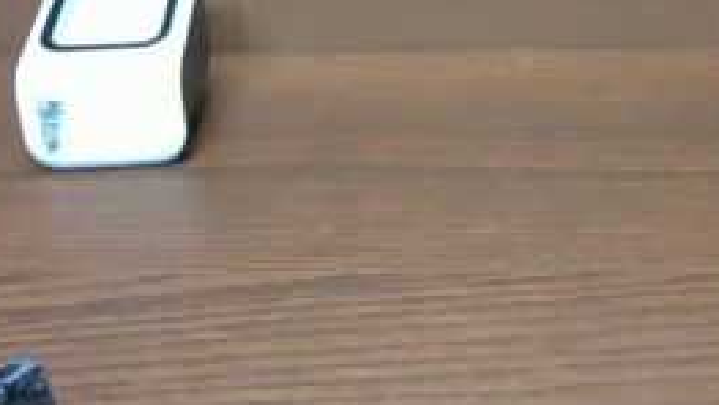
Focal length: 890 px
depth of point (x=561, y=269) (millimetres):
408
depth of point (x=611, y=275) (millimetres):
400
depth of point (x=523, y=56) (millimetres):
609
